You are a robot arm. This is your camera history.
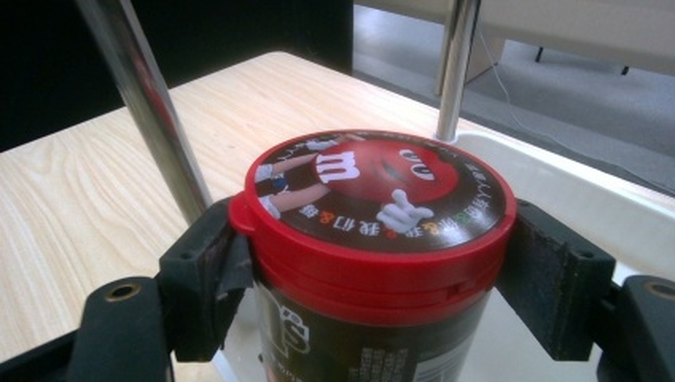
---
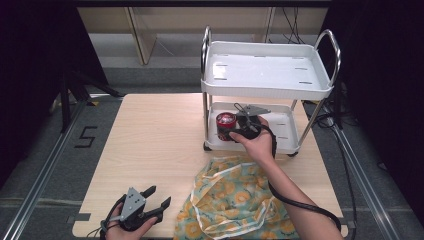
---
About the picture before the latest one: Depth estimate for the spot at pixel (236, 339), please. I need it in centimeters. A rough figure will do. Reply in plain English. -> I'd estimate 21 centimeters.
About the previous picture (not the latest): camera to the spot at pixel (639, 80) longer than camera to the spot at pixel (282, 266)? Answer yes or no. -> yes
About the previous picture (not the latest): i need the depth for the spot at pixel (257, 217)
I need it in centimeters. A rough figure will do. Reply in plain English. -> Looks like 7 centimeters.
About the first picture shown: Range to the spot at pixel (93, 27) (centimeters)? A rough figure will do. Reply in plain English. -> 8 centimeters.
